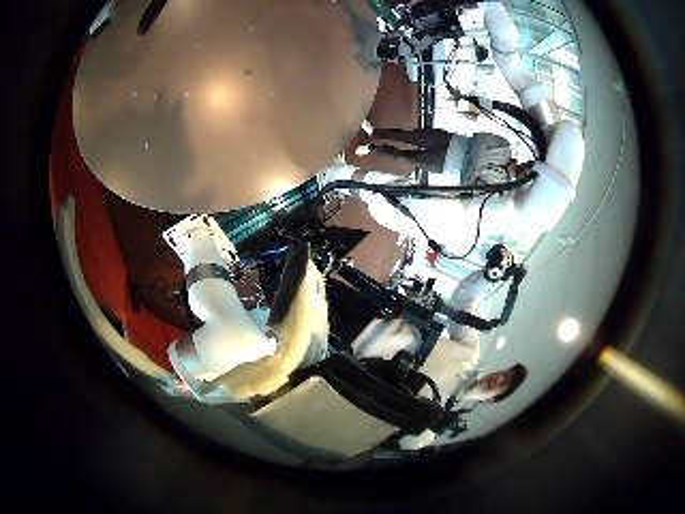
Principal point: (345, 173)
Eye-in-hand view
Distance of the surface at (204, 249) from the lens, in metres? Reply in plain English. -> From the viewpoint of this photo, the surface at (204, 249) is 0.240 meters away.
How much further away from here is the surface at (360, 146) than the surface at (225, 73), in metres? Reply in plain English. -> The depth offset of the surface at (360, 146) relative to the surface at (225, 73) is 1.515 meters.
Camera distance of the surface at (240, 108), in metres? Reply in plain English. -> Along the camera's viewing axis, the surface at (240, 108) is 0.254 meters out.
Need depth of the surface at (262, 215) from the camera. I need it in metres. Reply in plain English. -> The camera sees the surface at (262, 215) at a depth of 0.411 meters.
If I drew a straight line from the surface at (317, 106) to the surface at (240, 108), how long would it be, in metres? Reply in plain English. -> The surface at (317, 106) and the surface at (240, 108) sit about 0.182 meters from each other.
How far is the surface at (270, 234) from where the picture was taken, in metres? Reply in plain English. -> The surface at (270, 234) is at a depth of 0.438 meters.
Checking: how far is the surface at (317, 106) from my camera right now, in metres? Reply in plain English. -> Relative to the camera, the surface at (317, 106) sits at a depth of 0.378 meters.
